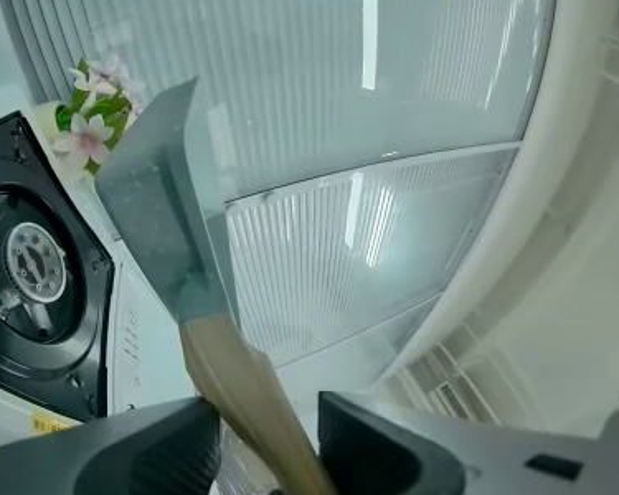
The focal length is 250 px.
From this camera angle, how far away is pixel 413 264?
1236 millimetres

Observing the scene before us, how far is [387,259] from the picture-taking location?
1.078 meters

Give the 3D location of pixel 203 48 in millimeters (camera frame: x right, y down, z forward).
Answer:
(-171, -353, 353)

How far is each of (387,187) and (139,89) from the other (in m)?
0.701

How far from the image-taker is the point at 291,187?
61.6 centimetres

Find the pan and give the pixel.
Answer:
(157, 205)

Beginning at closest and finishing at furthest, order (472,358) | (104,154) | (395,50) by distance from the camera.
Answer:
(104,154) < (395,50) < (472,358)

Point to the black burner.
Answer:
[27,261]

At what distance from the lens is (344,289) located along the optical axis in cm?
107.5

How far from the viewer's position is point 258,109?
0.470m

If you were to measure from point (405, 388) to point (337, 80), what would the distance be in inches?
144.97

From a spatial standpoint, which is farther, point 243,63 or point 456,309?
point 456,309

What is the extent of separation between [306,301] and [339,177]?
20.95 inches

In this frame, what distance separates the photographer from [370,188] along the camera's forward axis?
2.489 ft

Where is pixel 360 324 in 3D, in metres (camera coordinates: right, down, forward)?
(0.309, 0.449, 1.431)

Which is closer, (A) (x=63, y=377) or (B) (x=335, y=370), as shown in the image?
(A) (x=63, y=377)

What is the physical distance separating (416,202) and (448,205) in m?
0.245

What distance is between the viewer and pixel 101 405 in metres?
0.145

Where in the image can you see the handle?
[248, 403]

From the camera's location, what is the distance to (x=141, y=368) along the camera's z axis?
0.239 meters
